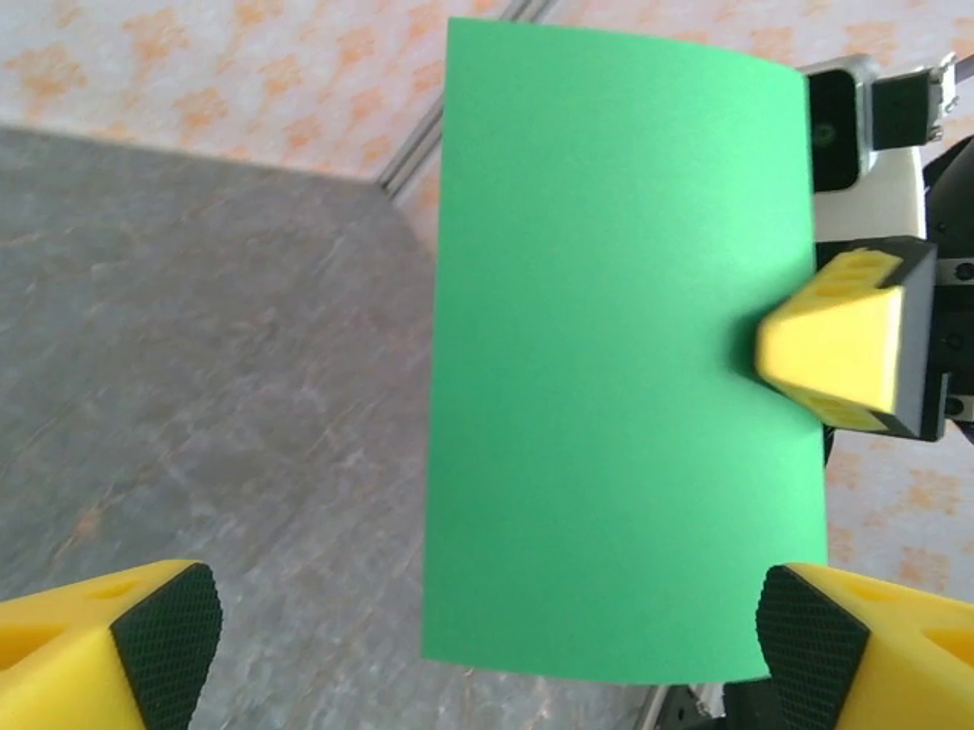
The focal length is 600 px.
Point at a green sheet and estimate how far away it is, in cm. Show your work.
Pixel: (624, 482)
Endpoints: (620, 680), (644, 37)
Size in pixels = √((644 - 620)² + (680 - 37)²) = 643 px
Real size ≈ 17.5 cm
Depth = focal length · real size / size in pixels = 600 · 17.5 / 643 = 16.3 cm
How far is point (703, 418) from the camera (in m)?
0.168
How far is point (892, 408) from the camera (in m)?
0.162
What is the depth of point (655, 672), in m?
0.169
